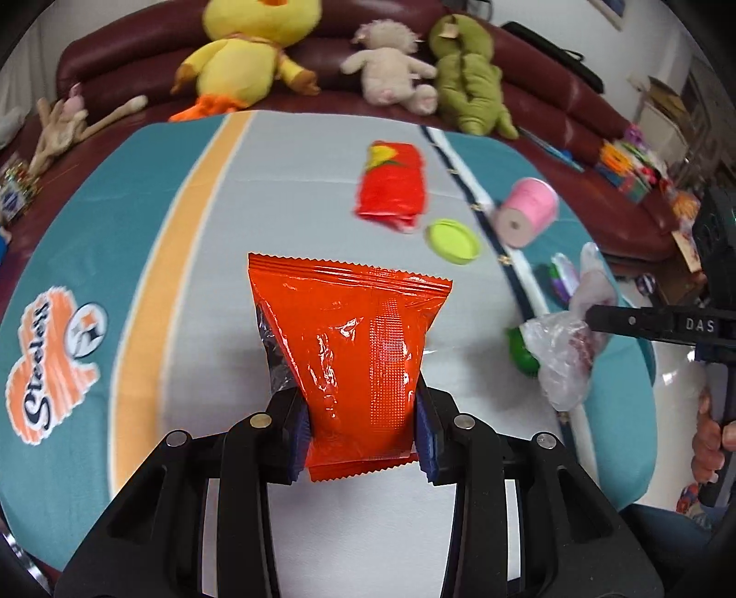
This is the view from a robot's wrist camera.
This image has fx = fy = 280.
The distance from the camera to the surface at (535, 201) is 27 cm.
The depth of the surface at (552, 289) is 28 cm.
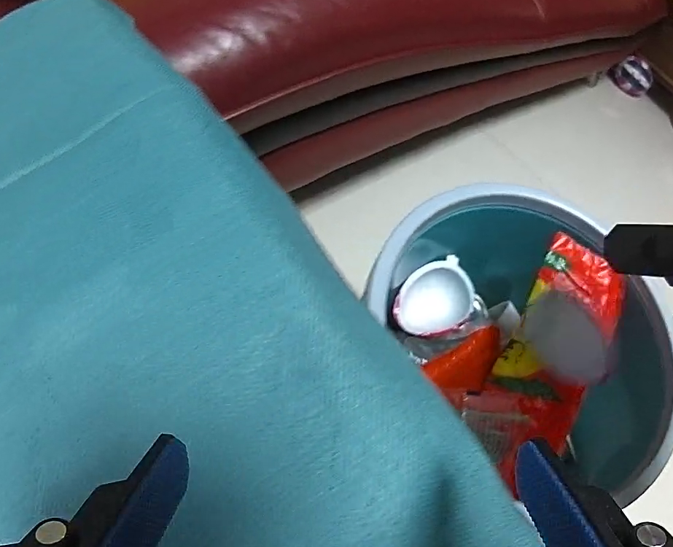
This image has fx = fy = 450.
The distance from the camera to the surface at (390, 416) is 14 cm.
The depth of the surface at (36, 260) is 16 cm.
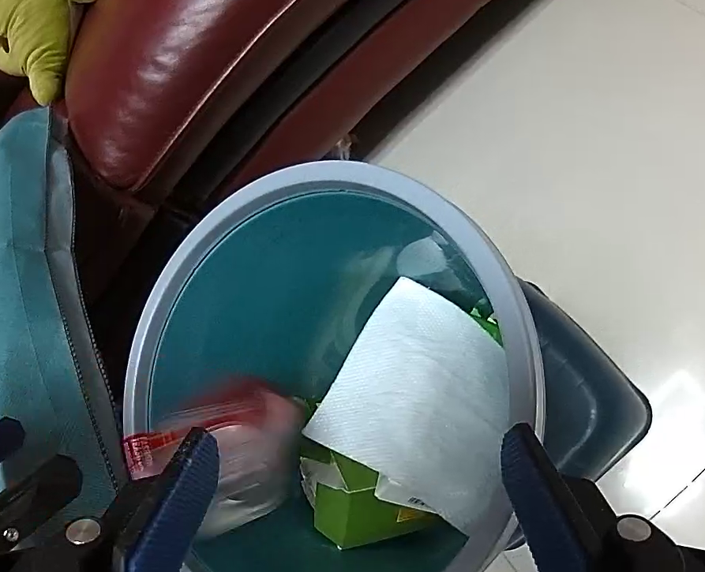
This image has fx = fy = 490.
The distance from the camera to the surface at (202, 127) is 50 cm.
The depth of the surface at (217, 220) is 27 cm.
